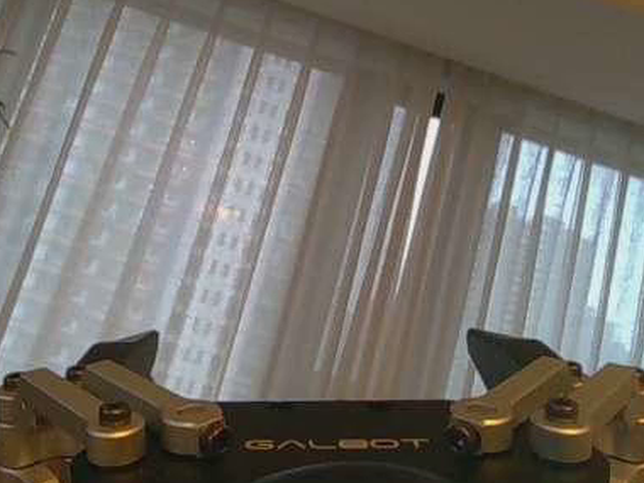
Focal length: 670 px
The camera depth at the curtains at (295,200) is 2.54 metres.
Seen from the camera, the surface at (0,141) lies at a depth of 2.33 metres.
The distance between the lens and the surface at (153,136) is 2.44 metres.
The image puts the surface at (182,158) at a depth of 2.46 metres.
The surface at (607,92) has a depth from the camera of 2.44 metres.
From where the picture was taken, the surface at (341,109) is about 2.62 metres away.
The camera is separated from the surface at (338,358) by 2.51 metres.
